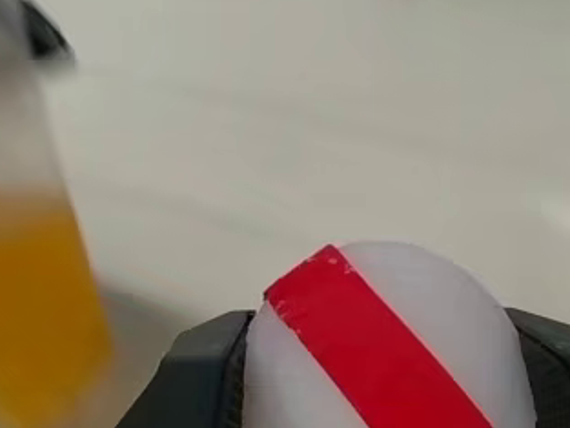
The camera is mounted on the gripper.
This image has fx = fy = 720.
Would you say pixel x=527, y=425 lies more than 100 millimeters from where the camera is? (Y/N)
N.
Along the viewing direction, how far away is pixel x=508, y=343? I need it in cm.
8.0 centimeters.
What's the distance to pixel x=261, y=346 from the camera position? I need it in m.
0.084 meters.
